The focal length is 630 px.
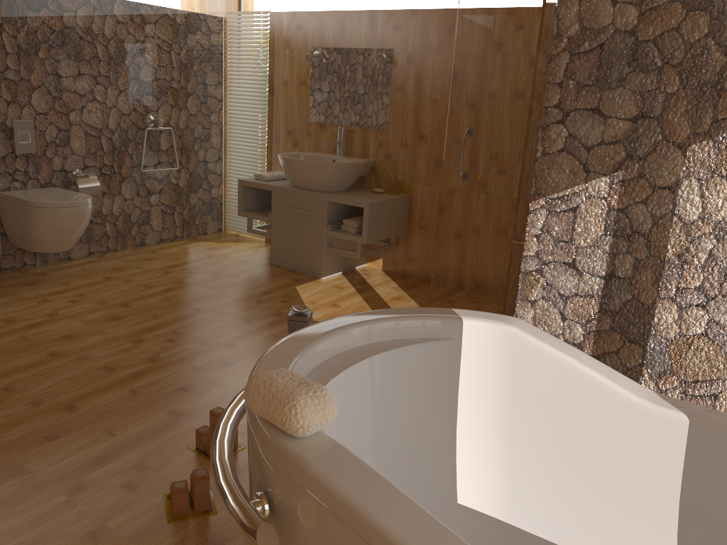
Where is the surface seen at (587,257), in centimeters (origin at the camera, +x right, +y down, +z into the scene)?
(87, -6, 244)

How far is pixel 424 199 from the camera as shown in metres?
4.23

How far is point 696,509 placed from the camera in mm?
1379

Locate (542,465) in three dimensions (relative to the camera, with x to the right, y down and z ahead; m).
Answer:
(0.45, 0.48, 1.56)

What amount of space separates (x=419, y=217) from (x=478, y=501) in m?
2.82

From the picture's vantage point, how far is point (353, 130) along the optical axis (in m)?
4.45

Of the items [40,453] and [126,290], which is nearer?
[40,453]

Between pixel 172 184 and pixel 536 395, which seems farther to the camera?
pixel 172 184

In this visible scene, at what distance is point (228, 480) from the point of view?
1.07m

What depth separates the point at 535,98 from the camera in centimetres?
244

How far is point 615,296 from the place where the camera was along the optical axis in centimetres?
241

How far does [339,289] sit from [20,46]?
2380mm

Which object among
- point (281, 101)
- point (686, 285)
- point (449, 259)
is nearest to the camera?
point (686, 285)

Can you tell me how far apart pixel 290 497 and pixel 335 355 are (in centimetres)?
50

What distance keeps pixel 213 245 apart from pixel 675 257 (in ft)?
11.5

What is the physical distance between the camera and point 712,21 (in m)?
2.06

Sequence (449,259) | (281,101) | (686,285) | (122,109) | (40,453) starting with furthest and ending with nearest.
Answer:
(281,101)
(122,109)
(449,259)
(686,285)
(40,453)

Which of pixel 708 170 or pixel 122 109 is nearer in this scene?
pixel 708 170

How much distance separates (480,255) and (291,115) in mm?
2063

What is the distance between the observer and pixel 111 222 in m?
4.46

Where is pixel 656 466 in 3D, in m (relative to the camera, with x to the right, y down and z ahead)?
(0.66, 0.44, 1.42)

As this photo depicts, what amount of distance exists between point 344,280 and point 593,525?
2.86 meters

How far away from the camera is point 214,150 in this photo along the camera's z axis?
5096 mm
